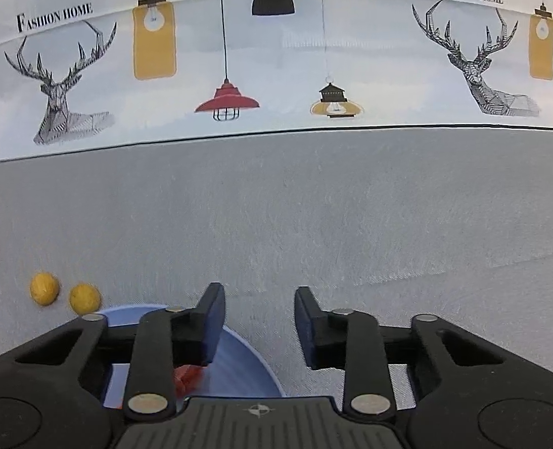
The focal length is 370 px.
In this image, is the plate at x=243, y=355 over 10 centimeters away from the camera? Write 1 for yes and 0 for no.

1

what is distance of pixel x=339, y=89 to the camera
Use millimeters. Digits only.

464

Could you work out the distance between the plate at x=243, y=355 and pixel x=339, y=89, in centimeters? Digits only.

36.1

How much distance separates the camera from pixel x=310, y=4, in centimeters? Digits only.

44.0

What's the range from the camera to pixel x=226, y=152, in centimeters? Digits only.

40.0

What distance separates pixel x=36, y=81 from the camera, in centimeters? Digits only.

46.3

